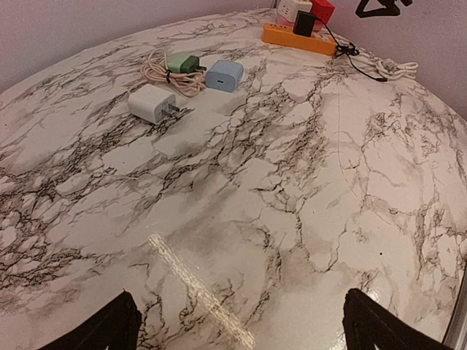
If this shot were displayed unmirrored, unlike a selfie preview, is the blue charger on the left or right of the adapter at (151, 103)? right
In pixel coordinates, is x of the blue charger minus x of the adapter positive or negative? positive
